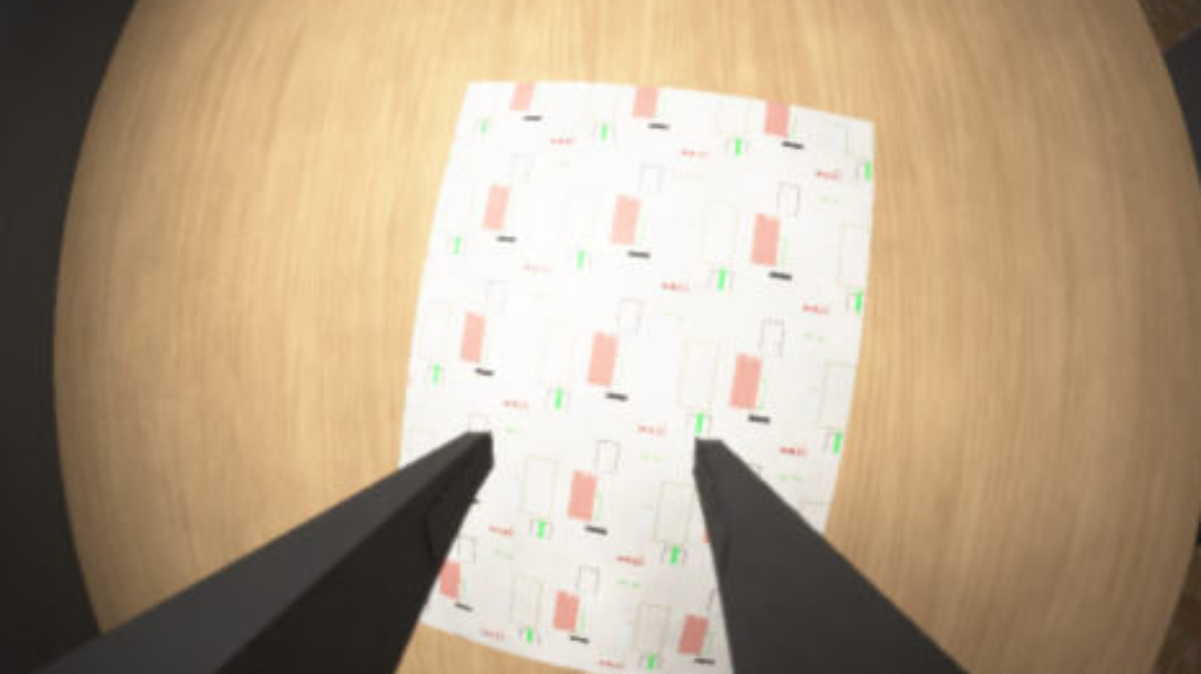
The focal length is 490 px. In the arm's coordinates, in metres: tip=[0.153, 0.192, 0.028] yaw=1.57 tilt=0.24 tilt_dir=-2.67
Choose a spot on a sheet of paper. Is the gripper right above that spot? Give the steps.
Sheet of paper: at (631, 346)
Going straight down, the gripper lands at: (633, 409)
Offset right in the picture: about -0.002 m
Offset up in the picture: about 0.028 m
Picture right, in the arm's axes = (cos(yaw), sin(yaw)) = (cos(1.57), sin(1.57)) = (0.001, 1.000)
Picture up, in the arm's axes = (-sin(yaw), cos(yaw)) = (-1.000, 0.001)
Move = offset right * picture right + offset up * picture up = -0.002 * (0.001, 1.000) + 0.028 * (-1.000, 0.001) = (-0.028, -0.002) m
Goal = tip + move = (0.153, 0.192) + (-0.028, -0.002) = (0.125, 0.190) m
Distance to move = sqrt((-0.028)^2 + (-0.002)^2) = 0.028 m
Lined up (within 0.02 m)? 0.028 >= 0.02, so no
